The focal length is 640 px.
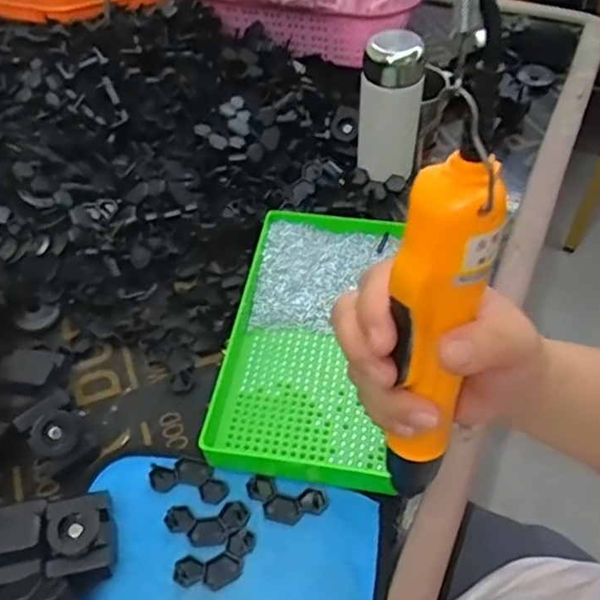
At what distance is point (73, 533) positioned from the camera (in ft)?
1.35

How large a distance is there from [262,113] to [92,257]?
224 mm

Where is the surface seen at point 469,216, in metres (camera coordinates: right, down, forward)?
(0.061, -0.030, 0.230)

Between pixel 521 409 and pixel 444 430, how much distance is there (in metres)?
0.05

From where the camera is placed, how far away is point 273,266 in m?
0.56

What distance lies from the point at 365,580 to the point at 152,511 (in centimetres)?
15.4

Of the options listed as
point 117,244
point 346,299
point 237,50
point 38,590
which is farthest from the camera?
point 237,50

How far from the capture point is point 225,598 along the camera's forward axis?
0.41m

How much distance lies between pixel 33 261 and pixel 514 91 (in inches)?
21.27

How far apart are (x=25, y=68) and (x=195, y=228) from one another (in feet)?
0.82

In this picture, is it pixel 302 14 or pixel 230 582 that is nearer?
pixel 230 582

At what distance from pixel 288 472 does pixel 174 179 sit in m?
0.31

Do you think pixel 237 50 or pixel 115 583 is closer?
pixel 115 583

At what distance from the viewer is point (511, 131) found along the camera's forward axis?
711 mm

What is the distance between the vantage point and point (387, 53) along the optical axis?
22.12 inches

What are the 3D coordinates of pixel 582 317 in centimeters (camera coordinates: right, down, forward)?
(77.4, 4.9, 176.0)

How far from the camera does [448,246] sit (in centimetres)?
24.0

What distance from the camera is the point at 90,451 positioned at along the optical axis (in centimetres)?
47.4

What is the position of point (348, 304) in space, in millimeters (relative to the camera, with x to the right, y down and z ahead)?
(22, 2, 293)

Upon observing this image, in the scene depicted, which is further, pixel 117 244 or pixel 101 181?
pixel 101 181

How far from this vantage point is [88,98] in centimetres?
66.5

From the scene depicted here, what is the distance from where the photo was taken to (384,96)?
58.9 cm

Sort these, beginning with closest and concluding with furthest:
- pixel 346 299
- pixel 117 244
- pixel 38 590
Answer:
pixel 346 299
pixel 38 590
pixel 117 244
